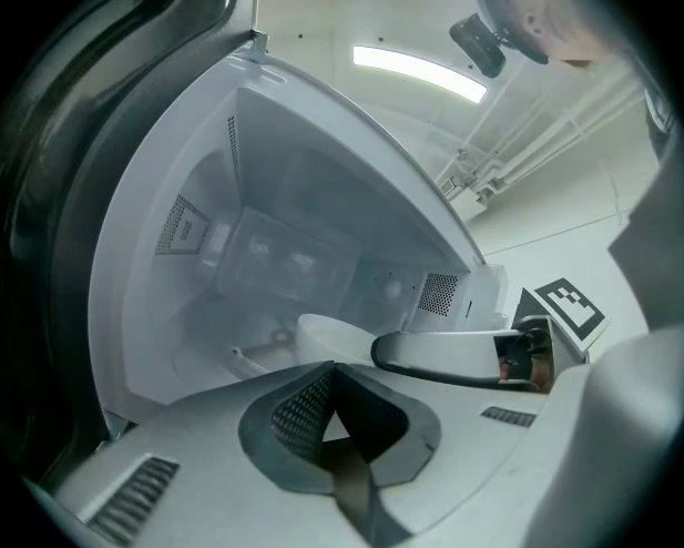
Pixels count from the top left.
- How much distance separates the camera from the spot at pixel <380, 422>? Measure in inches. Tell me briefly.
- From the lens, the spot at pixel <380, 422> is about 2.5 in away.
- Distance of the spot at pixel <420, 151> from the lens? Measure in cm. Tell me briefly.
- The camera sees the spot at pixel <420, 151> at a depth of 221.6 cm.
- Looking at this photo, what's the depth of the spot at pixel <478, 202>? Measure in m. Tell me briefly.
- The camera is separated from the spot at pixel <478, 202> by 2.048 m.
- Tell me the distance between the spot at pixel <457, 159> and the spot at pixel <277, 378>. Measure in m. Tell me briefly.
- The distance from the spot at pixel <457, 159> to the spot at pixel <277, 378> is 2.961 m.
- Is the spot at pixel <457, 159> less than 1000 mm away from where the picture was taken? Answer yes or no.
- No
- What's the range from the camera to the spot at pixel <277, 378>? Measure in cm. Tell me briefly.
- Measured from the camera, the spot at pixel <277, 378> is 7.5 cm away.
